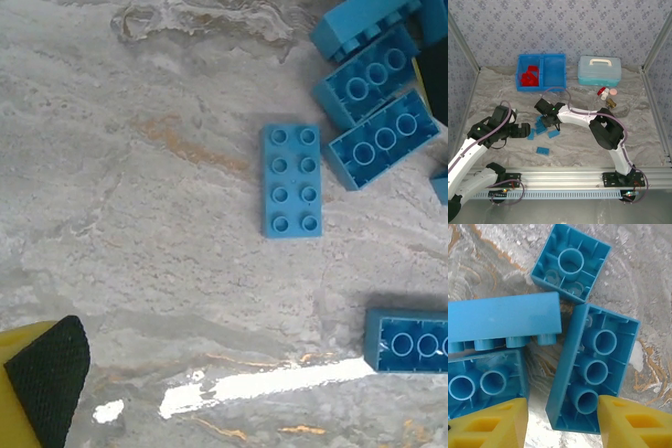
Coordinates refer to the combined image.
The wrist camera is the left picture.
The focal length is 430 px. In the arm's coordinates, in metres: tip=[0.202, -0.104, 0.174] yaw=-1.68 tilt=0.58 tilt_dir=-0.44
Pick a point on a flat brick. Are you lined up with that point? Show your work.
Flat brick: at (292, 181)
Where the gripper would land: (237, 271)
Gap right in the picture ≈ 0.029 m
Gap up in the picture ≈ 0.051 m
Picture right, in the arm's axes = (cos(yaw), sin(yaw)) = (cos(-1.68), sin(-1.68)) = (-0.109, -0.994)
Picture up, in the arm's axes = (-sin(yaw), cos(yaw)) = (0.994, -0.109)
Move = gap right × picture right + gap up × picture up = 0.029 × (-0.109, -0.994) + 0.051 × (0.994, -0.109) = (0.048, -0.034) m
Target = tip + move = (0.202, -0.104) + (0.048, -0.034) = (0.250, -0.138) m
Distance to move = √(0.048² + (-0.034)²) = 0.059 m
Lined up (within 0.02 m)? 0.059 ≥ 0.02, so no
